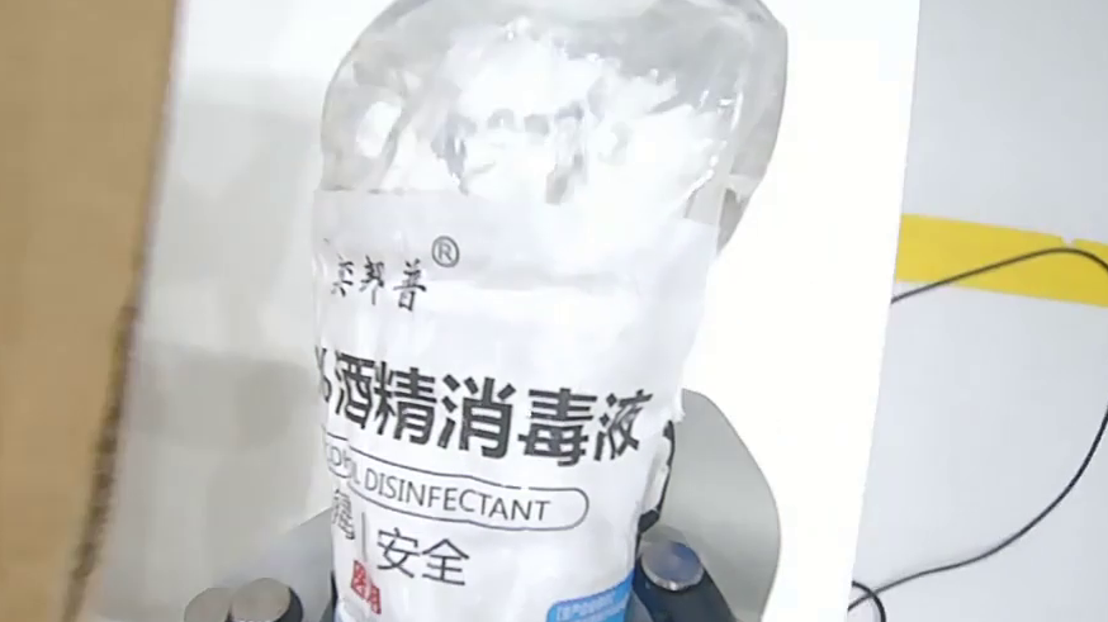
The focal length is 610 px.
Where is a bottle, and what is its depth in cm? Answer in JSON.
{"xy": [550, 133], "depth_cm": 5.9}
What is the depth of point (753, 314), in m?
0.273
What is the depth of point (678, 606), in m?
0.081
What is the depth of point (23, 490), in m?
0.114
